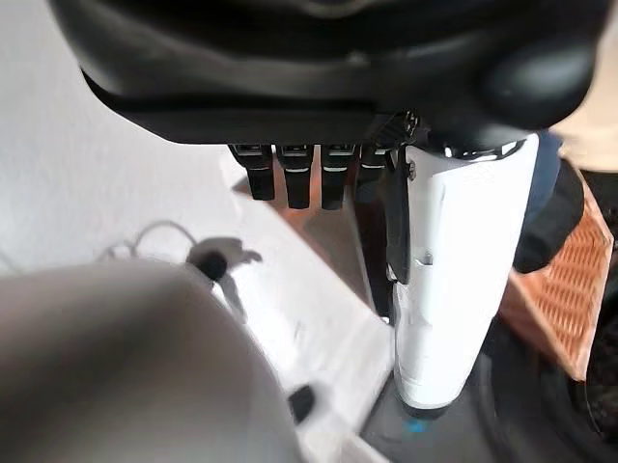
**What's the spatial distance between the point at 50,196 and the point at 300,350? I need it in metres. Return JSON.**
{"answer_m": 0.505}

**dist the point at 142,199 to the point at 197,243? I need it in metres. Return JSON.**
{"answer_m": 0.123}

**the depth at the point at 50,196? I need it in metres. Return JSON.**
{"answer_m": 0.509}

